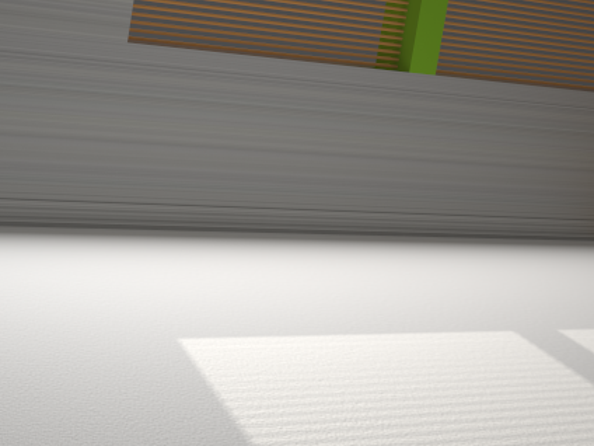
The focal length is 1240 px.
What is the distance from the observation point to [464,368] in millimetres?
3572

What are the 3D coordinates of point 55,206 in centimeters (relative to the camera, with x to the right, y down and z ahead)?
(-83, -5, 423)

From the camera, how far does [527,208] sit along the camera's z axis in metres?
5.53

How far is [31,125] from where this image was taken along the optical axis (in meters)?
4.10

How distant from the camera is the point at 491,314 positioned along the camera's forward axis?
4.20 meters

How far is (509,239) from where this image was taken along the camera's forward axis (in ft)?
18.1

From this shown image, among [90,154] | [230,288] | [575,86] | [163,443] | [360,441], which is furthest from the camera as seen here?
[575,86]

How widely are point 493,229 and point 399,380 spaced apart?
2203 millimetres

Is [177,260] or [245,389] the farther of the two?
[177,260]

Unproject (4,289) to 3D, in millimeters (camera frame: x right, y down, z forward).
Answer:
(-818, 190, 3461)

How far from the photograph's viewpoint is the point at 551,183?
558cm

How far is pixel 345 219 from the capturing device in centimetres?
498

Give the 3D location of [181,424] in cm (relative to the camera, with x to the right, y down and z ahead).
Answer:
(-25, 43, 277)

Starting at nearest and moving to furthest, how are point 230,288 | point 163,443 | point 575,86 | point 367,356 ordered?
point 163,443 < point 367,356 < point 230,288 < point 575,86

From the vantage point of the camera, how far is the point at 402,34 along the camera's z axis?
16.4 ft

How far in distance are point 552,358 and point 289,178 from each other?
4.37ft

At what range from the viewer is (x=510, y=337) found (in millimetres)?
3969

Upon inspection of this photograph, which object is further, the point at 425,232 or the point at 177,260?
the point at 425,232

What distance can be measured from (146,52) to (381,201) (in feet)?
4.15

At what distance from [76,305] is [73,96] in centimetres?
98

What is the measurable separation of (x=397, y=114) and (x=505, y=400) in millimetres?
1849

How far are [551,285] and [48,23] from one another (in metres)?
2.09

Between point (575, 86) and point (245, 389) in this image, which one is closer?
point (245, 389)
